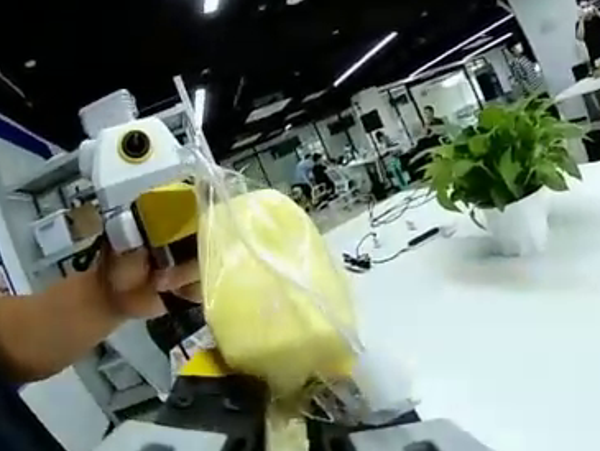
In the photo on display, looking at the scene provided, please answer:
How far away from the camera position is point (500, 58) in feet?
14.53

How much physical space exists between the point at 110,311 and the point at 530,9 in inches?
231.02

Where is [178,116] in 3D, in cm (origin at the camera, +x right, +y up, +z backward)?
(-80.5, 71.1, -210.7)

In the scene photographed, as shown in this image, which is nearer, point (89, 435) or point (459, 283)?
point (459, 283)

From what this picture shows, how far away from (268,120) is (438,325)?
540.5 cm

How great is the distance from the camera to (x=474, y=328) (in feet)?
1.72

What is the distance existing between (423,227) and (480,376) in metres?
0.78

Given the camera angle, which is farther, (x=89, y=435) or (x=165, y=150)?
(x=89, y=435)

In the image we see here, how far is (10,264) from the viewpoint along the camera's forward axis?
173.1cm

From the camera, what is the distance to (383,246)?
1.17 metres

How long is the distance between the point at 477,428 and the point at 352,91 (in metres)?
6.00

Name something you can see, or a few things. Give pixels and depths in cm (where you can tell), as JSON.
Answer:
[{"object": "potted plant", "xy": [508, 153], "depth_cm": 54.6}, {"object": "soft yellow silicone block", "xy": [263, 277]}]

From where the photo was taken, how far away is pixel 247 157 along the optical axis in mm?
5641

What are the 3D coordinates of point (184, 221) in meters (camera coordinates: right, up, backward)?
(-0.051, 0.001, -0.148)

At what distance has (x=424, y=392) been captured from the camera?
441 millimetres

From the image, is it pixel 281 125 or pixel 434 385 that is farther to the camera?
pixel 281 125

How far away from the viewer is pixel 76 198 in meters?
2.97

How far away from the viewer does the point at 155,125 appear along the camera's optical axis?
0.799ft
